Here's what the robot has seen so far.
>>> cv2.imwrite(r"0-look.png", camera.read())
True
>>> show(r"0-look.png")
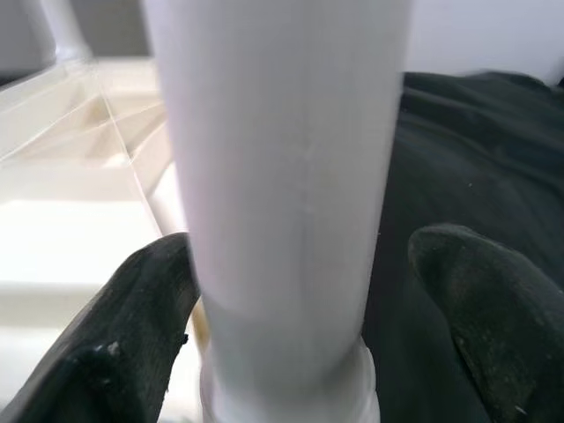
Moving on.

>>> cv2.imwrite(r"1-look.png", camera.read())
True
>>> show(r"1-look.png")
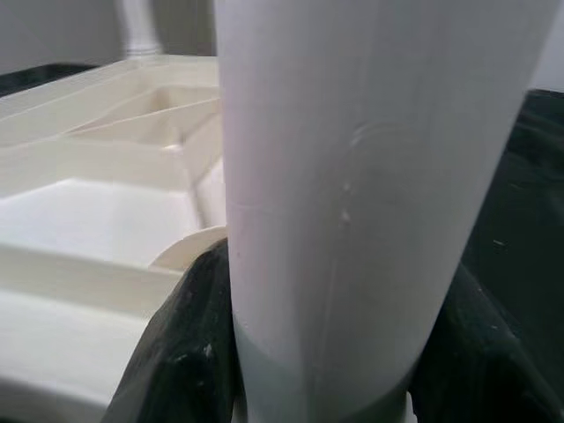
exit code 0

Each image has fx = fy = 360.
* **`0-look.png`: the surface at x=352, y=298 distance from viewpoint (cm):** 7
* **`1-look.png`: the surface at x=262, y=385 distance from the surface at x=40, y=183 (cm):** 26
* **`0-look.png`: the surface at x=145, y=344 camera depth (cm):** 6
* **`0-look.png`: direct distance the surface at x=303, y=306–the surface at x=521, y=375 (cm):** 4
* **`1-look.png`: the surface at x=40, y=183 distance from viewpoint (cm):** 25
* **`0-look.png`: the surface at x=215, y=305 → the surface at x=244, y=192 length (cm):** 3
